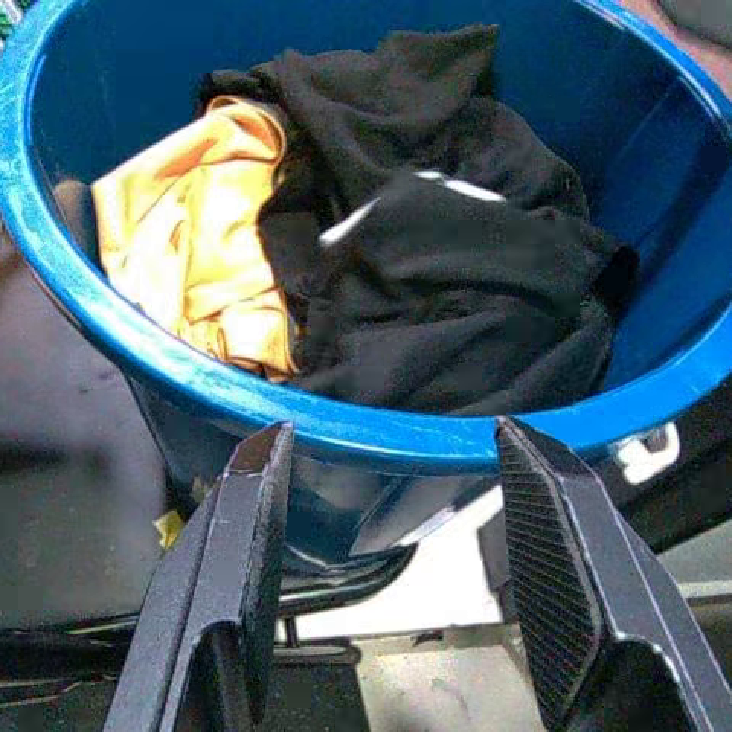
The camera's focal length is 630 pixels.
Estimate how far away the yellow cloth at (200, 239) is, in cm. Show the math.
Physical size ~ 7.4 cm
Opposite edges: (99, 245), (258, 237)
Size in pixels = sqrt((258 - 99)**2 + (245 - 237)**2) = 159 px
Distance = focal length * physical size / size in pixels = 630 * 7.4 / 159 = 29.3 cm
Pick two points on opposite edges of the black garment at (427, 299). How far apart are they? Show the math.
Physical size ~ 14.2 cm
Opposite edges: (316, 272), (611, 344)
Size in pixels = sqrt((611 - 316)**2 + (344 - 272)**2) = 304 px
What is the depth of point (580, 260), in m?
0.279
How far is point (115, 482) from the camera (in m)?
0.453
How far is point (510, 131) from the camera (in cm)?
32.7
